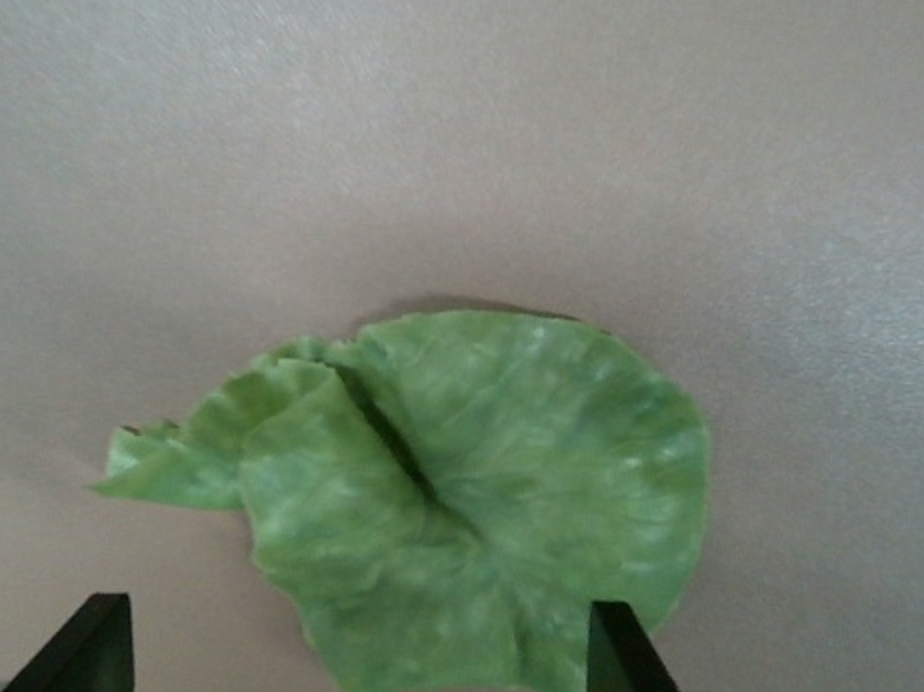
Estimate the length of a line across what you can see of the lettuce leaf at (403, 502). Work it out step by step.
True size ≈ 14.9 cm
Edges: (97, 485), (704, 519)
Size in the image = √((704 − 97)² + (519 − 485)²) = 608 px
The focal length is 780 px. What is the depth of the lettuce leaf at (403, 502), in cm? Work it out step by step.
Distance = focal length × true size ÷ size in the image = 780 × 14.9 ÷ 608 = 19.1 cm
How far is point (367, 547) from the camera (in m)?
0.186
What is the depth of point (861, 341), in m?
0.179
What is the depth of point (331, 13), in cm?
17.3
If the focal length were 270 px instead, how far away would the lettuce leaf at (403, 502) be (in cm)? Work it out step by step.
Distance = focal length × true size ÷ size in the image = 270 × 14.9 ÷ 608 = 6.6 cm
